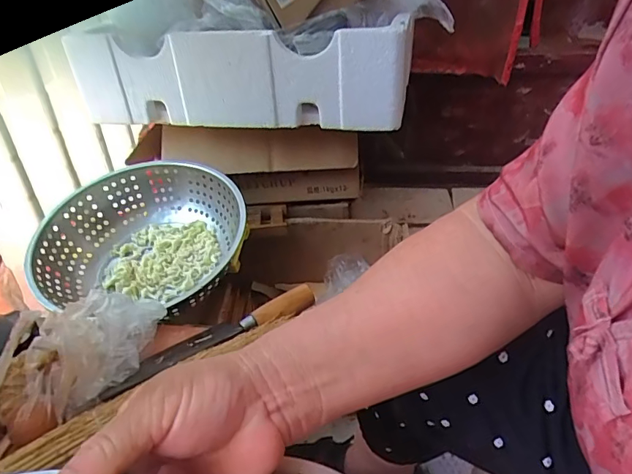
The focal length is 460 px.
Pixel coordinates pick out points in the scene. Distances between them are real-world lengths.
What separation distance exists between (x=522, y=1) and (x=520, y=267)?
3.660ft

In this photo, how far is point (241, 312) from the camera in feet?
3.282

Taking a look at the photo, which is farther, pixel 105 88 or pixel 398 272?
pixel 105 88

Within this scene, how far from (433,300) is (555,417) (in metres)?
0.163

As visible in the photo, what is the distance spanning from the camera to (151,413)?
0.214 metres

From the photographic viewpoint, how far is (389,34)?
0.667 m

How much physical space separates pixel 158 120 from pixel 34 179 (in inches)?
11.01

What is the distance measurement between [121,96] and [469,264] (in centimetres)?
74.2

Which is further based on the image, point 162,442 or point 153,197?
point 153,197

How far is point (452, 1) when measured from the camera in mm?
1112

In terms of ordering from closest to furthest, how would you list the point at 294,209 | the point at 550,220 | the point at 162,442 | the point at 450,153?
the point at 162,442 → the point at 550,220 → the point at 294,209 → the point at 450,153

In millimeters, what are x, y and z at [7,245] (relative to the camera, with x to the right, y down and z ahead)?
(-495, 14, 738)

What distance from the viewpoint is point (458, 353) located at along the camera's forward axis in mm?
293

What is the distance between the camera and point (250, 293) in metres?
1.012

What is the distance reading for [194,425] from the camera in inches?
8.74

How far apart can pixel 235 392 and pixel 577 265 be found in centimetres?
20.1

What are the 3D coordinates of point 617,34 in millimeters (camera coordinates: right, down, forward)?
(136, -92, 208)

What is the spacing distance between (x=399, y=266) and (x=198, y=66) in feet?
2.003

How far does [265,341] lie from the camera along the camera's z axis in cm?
26.7

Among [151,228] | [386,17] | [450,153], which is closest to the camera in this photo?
[386,17]

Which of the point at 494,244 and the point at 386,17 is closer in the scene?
the point at 494,244

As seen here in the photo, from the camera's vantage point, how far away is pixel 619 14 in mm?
207

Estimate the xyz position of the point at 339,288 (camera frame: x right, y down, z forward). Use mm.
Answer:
(47, 104, 929)
